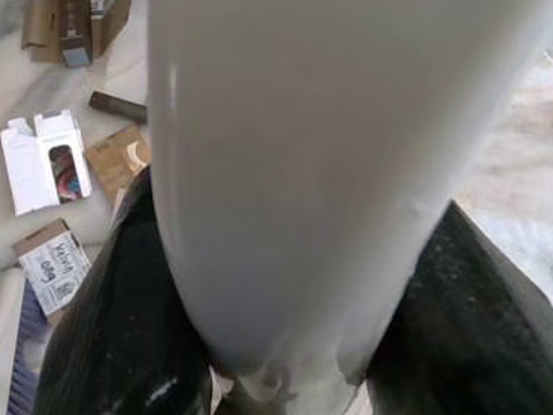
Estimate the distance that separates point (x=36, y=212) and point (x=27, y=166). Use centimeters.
Best guess: 6.9 cm.

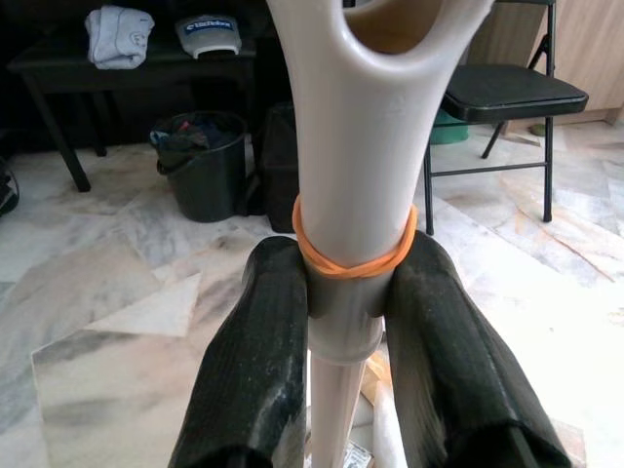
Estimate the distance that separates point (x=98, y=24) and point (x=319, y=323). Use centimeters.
Best guess: 135.6 cm.

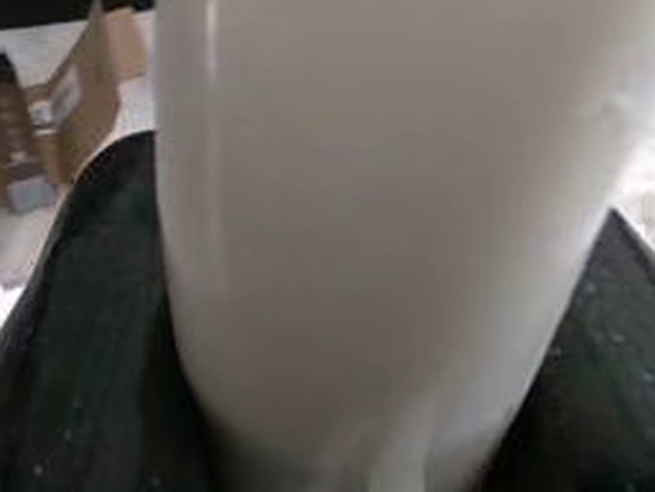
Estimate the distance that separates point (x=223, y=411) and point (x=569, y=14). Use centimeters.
Best guess: 3.9 cm.

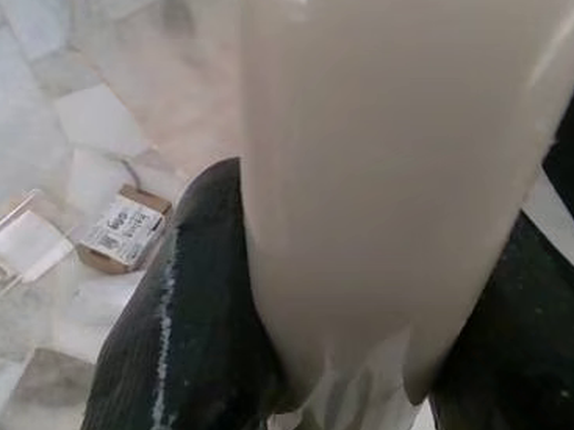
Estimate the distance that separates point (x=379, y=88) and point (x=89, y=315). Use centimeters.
Best guess: 84.0 cm.

